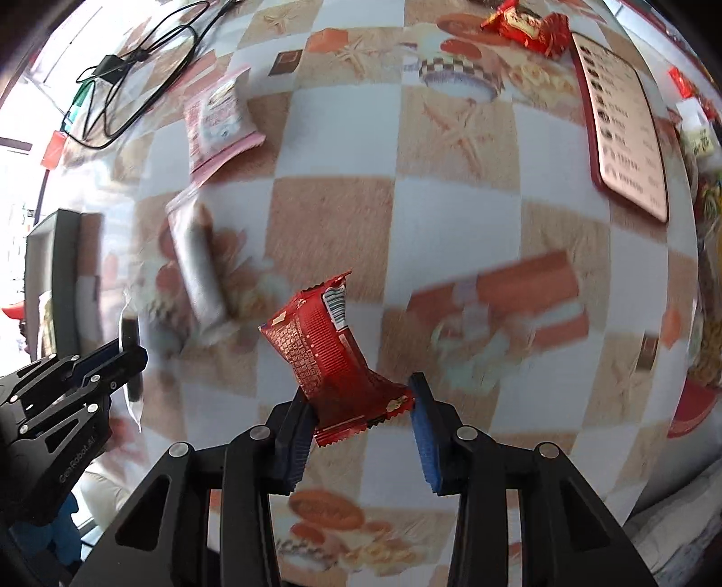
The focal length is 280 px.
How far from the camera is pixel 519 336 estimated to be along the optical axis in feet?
0.520

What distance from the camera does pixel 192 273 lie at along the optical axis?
0.170 metres

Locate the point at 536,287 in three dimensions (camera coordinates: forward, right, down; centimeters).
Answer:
(15.4, 11.3, -1.2)

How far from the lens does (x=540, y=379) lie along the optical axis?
0.159m

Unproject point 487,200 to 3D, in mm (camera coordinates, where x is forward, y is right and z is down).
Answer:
(154, 79, -67)

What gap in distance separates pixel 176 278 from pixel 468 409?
0.242 meters

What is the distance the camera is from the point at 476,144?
0.151m

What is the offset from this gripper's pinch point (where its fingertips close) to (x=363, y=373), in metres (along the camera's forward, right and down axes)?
(-0.029, -0.001, -0.012)

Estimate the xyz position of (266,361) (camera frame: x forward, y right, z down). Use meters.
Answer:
(0.183, -0.067, 0.039)

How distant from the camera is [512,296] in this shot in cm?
15.7

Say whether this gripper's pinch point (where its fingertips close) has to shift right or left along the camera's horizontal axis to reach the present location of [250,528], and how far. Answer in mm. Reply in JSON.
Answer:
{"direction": "left", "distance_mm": 25}

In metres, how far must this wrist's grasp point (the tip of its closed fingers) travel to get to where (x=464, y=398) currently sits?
0.080

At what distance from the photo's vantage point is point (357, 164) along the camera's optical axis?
16.3cm

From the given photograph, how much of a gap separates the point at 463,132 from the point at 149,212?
26.9 cm

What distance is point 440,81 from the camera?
14.8 cm

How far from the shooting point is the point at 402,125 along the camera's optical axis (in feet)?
0.513

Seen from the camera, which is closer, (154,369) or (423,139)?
(423,139)

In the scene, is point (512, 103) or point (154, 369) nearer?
point (512, 103)

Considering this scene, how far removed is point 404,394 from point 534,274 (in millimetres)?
122

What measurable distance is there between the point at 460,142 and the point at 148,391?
344 millimetres

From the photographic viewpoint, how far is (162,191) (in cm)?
18.5

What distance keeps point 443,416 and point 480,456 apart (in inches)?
0.91

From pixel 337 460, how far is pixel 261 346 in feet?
0.332

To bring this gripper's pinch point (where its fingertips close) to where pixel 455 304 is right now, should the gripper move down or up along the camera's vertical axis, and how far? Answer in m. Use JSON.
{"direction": "up", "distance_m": 0.038}
